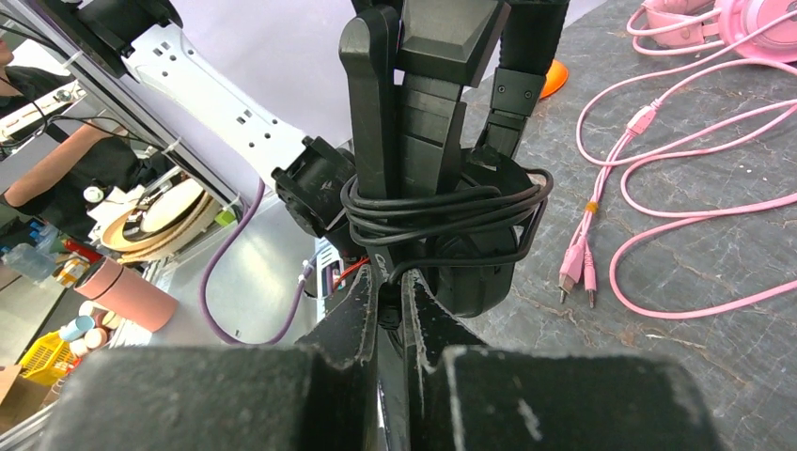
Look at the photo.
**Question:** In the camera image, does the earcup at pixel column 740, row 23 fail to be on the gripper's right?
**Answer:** No

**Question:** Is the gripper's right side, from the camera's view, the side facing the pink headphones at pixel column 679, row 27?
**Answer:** Yes

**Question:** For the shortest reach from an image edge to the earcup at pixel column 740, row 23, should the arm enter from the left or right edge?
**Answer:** Right

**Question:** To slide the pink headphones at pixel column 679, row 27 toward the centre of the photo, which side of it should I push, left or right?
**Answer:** Right

